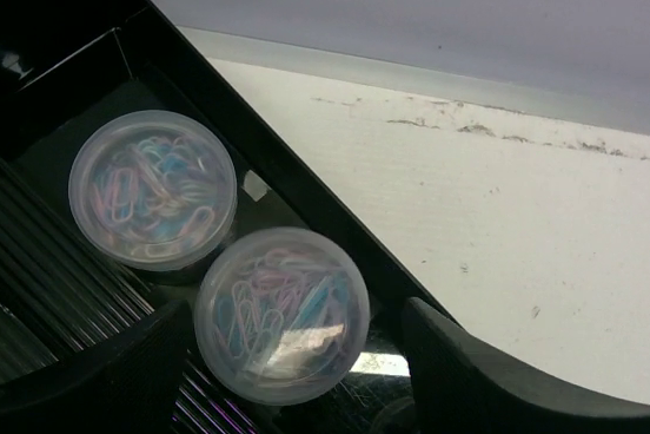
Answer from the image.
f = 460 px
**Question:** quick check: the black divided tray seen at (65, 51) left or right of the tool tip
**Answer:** Left.

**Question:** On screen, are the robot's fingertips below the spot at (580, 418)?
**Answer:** No.

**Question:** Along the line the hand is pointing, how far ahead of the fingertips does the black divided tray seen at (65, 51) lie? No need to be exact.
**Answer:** 14 cm.

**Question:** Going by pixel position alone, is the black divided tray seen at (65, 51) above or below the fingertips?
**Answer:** Above.

